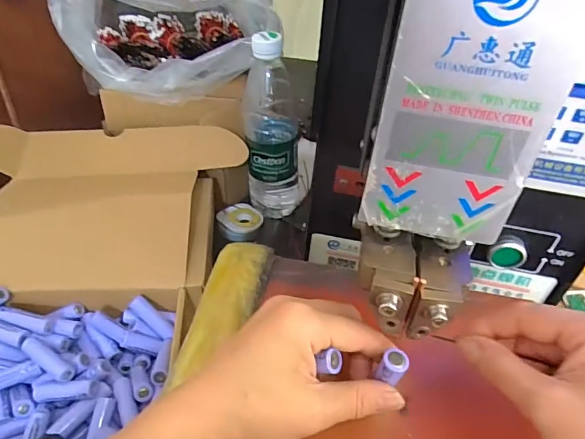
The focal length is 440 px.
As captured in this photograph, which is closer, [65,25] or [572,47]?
[572,47]

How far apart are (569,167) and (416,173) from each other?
18.4 cm

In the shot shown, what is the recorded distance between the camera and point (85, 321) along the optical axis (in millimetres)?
391

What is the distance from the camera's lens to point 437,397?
0.28 metres

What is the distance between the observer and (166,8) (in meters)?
0.49

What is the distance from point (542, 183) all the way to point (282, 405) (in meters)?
0.25

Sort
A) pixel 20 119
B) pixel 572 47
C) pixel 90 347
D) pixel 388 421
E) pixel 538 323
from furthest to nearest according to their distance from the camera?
pixel 20 119 > pixel 90 347 > pixel 388 421 > pixel 538 323 > pixel 572 47

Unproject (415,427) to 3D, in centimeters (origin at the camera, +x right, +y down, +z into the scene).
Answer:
(7.4, 12.5, 26.3)

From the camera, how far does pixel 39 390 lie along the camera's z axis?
0.34m

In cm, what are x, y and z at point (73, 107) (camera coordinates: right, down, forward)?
(-34.6, -17.7, 69.4)

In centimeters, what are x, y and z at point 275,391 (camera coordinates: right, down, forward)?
(-0.8, 8.5, 21.7)

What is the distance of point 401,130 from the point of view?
0.19 m

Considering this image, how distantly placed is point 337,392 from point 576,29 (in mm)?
193

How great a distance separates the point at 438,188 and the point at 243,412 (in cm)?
14.1

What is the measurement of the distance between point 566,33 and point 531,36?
0.01 meters

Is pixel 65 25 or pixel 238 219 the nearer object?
pixel 65 25

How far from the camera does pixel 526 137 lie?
0.588 feet

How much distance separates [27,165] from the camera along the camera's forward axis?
1.670 ft

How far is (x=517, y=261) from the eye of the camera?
362mm

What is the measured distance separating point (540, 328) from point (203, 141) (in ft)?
1.39

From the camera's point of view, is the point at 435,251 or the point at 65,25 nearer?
the point at 435,251

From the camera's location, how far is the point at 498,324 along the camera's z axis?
0.823 ft

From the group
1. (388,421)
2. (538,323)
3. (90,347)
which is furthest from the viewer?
(90,347)
